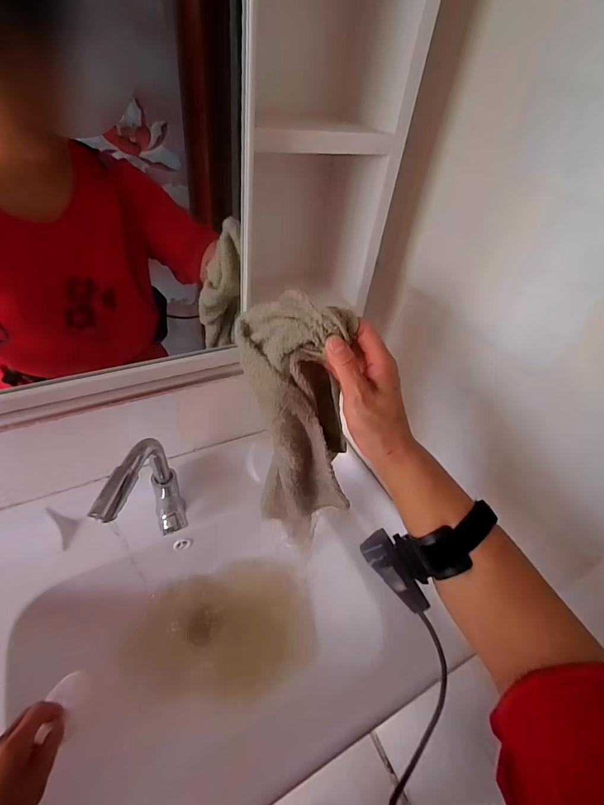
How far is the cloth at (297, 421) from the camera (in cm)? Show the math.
Opposite edges: (298, 292), (285, 522)
True size ≈ 23.9 cm
Size in pixels = √((298 - 285)² + (522 - 292)²) = 230 px
Focal length ≈ 380 px
Depth = focal length · true size / size in pixels = 380 · 23.9 / 230 = 39.5 cm
